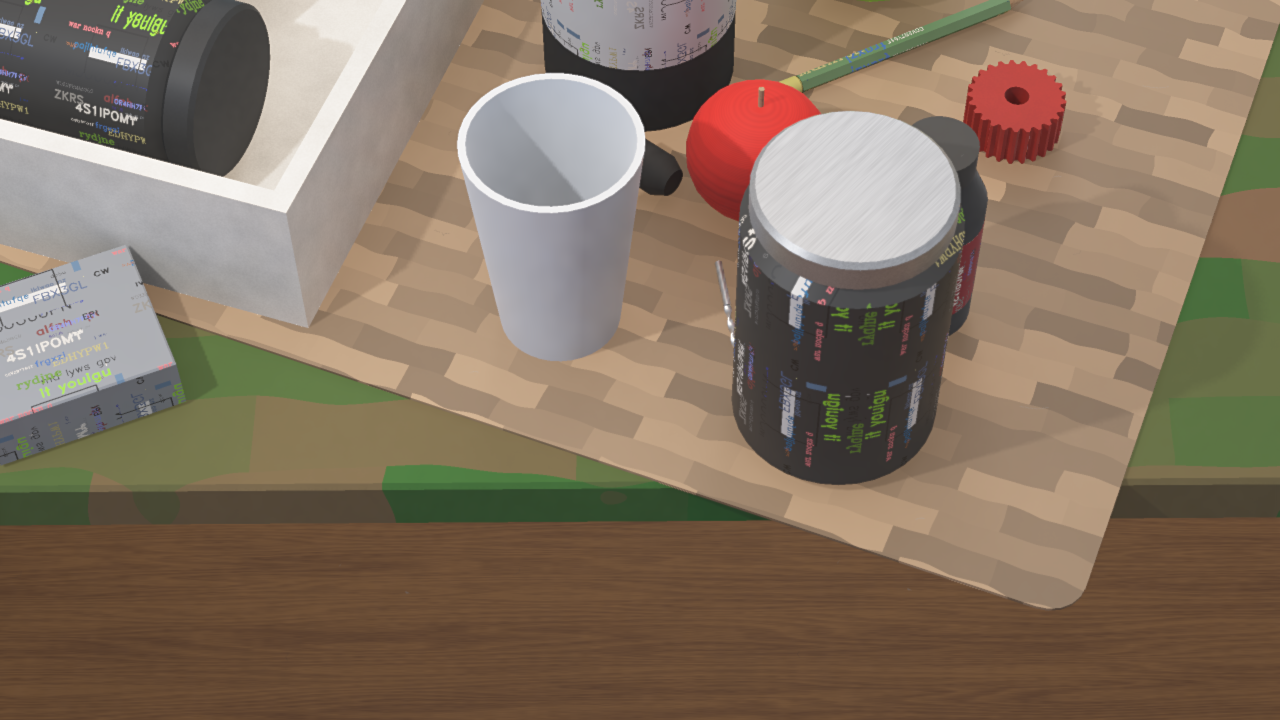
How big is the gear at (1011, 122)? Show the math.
Physical size ≈ 4.7 cm
Edges: (1006, 159), (1022, 61)
Size in the image = √((1022 − 1006)² + (159 − 61)²) = 99 px
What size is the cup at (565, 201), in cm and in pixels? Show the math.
Physical size ≈ 12.0 cm
Edges: (534, 75), (602, 346)
Size in the image = √((602 − 534)² + (346 − 75)²) = 279 px
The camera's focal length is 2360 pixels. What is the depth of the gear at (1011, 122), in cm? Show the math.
Distance = focal length × physical size ÷ size in the image = 2360 × 4.7 ÷ 99 = 112.0 cm
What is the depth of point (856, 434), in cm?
91.7
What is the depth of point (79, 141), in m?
0.966
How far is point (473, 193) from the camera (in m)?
0.915
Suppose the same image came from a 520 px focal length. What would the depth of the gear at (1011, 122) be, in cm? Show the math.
Distance = focal length × physical size ÷ size in the image = 520 × 4.7 ÷ 99 = 24.7 cm
